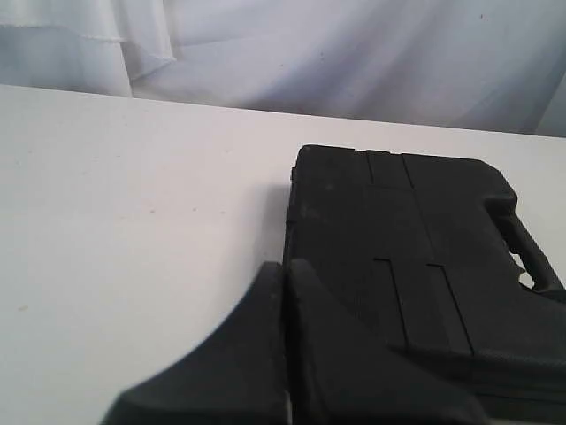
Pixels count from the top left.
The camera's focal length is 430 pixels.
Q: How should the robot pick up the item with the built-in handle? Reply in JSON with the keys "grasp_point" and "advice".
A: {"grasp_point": "the built-in handle on the right side", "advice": "Grip the handle firmly, check that the lid is latched, and lift slowly in case it is heavy."}
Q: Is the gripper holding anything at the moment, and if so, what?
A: Nothing that can be seen
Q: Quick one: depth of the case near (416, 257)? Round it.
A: Around 32 cm.
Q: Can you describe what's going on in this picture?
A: A black hard-shell case with a built-in handle lies on a plain white surface. The dark gripper reaches in from the bottom of the view, in front of part of the case. Pale fabric hangs in the background.
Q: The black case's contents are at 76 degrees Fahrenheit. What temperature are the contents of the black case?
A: The contents of the black case are at 76 degrees Fahrenheit.
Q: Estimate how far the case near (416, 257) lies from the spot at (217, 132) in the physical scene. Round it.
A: About 38 cm, straight-line.
